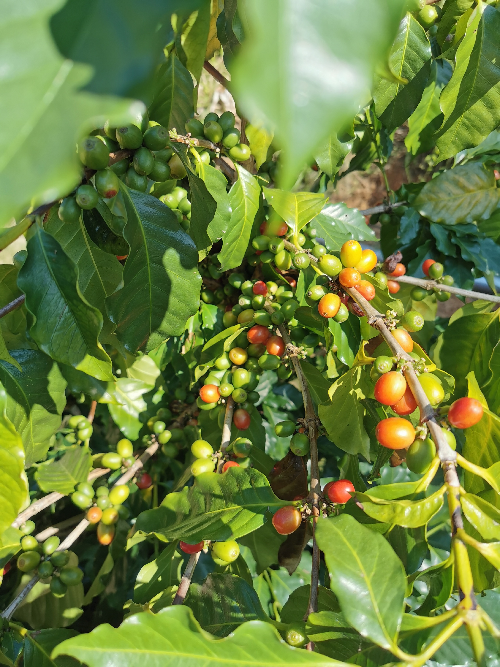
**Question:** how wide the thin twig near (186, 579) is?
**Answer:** 0.5 cm

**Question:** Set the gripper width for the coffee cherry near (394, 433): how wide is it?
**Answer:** 1.3 cm or so.

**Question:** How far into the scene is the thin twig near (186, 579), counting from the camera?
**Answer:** The thin twig near (186, 579) sits about 27.2 cm away.

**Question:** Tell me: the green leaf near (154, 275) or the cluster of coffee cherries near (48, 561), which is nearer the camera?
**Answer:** That's the green leaf.

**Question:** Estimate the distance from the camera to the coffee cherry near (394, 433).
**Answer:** Close to 20.3 cm.

